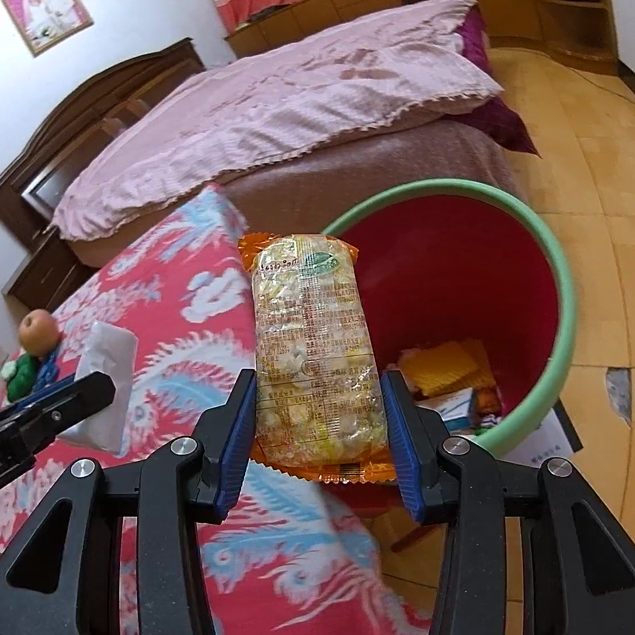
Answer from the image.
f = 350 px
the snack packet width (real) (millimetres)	40
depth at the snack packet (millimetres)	114
